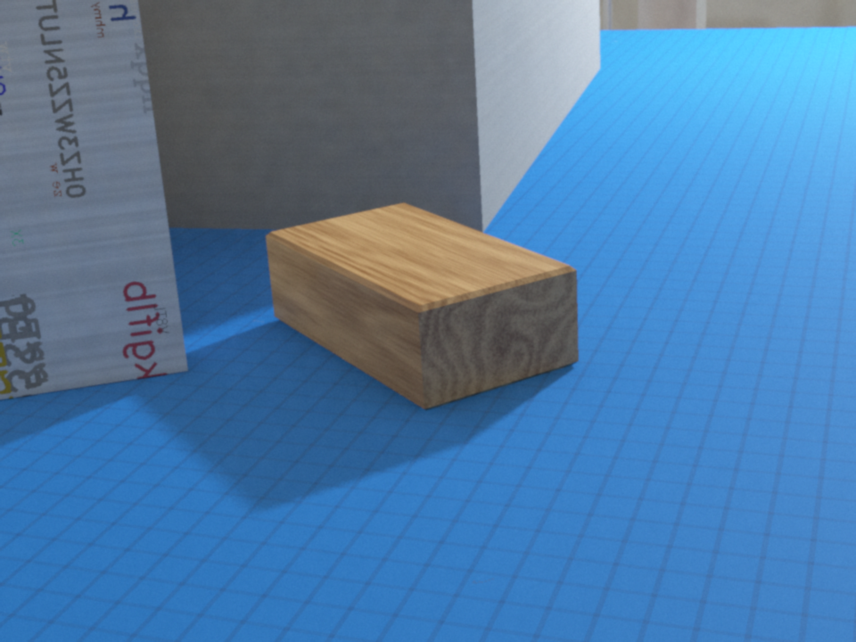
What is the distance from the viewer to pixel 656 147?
659 mm

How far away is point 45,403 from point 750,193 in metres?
0.33

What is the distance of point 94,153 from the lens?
37.6cm

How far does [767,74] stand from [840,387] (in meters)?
0.51

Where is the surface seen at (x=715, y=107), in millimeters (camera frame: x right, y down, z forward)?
(169, -125, 745)

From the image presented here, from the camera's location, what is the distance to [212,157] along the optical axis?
1.810 ft

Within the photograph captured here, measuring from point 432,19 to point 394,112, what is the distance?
0.04 m

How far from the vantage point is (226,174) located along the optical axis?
1.814ft

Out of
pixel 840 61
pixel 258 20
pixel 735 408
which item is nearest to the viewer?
pixel 735 408

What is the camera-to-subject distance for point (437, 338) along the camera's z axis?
1.185ft

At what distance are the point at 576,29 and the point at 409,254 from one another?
41.8cm

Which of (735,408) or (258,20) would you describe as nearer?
(735,408)

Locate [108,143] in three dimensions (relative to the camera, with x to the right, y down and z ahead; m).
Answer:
(-0.095, -0.053, 0.376)

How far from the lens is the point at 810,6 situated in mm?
3633

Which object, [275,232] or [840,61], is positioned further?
[840,61]

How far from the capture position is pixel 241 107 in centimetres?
54.0

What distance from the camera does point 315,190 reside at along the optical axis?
545 millimetres

